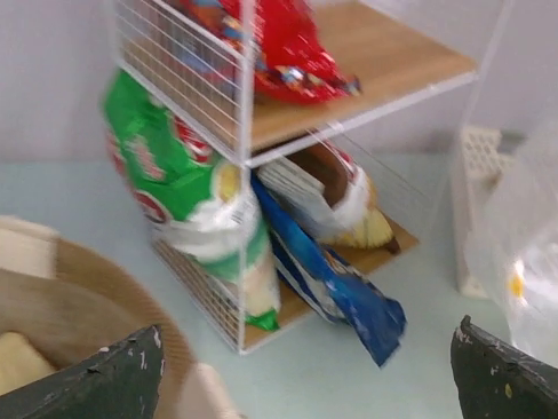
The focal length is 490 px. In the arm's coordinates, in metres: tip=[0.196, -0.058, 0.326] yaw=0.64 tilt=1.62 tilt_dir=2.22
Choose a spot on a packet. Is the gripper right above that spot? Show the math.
Packet: pixel (194, 199)
Spot straight below the gripper: below the picture
Gap right in the picture ≈ -0.077 m
Gap up in the picture ≈ 0.218 m
Picture right, in the arm's axes = (cos(yaw), sin(yaw)) = (cos(0.64), sin(0.64)) = (0.802, 0.597)
Picture up, in the arm's axes = (-sin(yaw), cos(yaw)) = (-0.597, 0.802)
Move = gap right * picture right + gap up * picture up = -0.077 * (0.802, 0.597) + 0.218 * (-0.597, 0.802) = (-0.192, 0.129) m
New position = tip + move = (0.196, -0.058) + (-0.192, 0.129) = (0.004, 0.071) m
Distance to move = sqrt((-0.192)^2 + 0.129^2) = 0.231 m
Lined up (within 0.02 m)? 0.231 >= 0.02, so no
